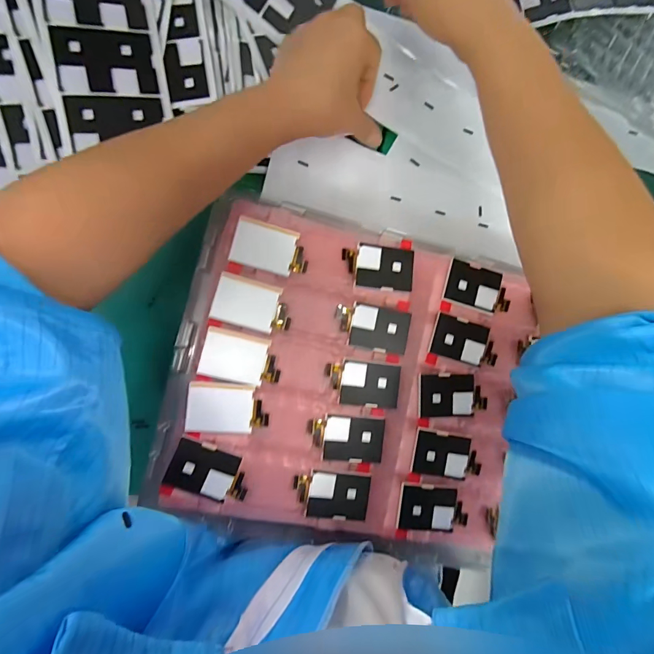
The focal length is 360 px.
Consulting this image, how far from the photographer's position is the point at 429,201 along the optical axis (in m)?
0.356

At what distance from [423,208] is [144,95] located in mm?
260

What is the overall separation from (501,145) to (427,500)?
0.877 feet

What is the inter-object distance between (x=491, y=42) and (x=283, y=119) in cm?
14.1

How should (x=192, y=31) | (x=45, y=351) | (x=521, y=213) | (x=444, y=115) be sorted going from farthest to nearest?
(x=444, y=115), (x=192, y=31), (x=521, y=213), (x=45, y=351)

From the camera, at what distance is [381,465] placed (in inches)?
11.23

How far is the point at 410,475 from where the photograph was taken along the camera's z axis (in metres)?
0.288

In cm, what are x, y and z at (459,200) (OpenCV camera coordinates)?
(13.3, -12.7, 35.8)

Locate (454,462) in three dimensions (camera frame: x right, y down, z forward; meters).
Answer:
(0.103, 0.110, 0.288)

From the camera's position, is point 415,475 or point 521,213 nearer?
point 521,213

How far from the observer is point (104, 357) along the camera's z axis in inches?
6.75

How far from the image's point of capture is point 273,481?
0.269 meters

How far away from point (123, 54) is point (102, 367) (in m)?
0.261

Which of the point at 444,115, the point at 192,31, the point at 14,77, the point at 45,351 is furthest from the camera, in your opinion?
the point at 444,115

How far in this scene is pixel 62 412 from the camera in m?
0.147

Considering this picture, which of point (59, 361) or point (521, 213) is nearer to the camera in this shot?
point (59, 361)

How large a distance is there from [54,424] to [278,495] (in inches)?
6.62

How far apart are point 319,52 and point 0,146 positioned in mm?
244

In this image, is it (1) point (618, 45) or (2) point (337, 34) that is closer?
(2) point (337, 34)

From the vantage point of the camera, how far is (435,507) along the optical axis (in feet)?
0.938

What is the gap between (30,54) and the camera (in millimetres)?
263

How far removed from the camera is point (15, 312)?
0.465ft

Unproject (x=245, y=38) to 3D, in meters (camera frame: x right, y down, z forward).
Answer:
(-0.070, -0.249, 0.308)
